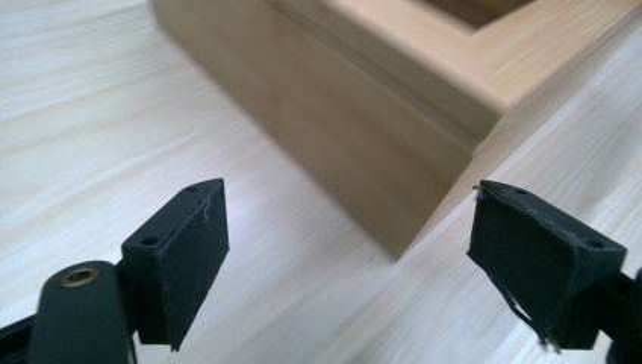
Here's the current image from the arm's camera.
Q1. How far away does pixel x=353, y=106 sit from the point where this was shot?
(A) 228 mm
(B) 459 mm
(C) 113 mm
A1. C

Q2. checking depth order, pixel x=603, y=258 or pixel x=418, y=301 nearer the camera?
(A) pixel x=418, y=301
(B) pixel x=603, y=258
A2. B

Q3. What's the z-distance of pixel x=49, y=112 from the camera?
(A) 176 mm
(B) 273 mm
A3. A

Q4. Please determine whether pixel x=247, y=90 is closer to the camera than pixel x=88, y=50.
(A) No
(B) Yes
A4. B

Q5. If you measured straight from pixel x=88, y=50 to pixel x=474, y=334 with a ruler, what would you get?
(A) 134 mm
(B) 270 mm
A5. B

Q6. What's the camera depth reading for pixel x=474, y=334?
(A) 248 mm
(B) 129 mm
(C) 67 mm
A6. B

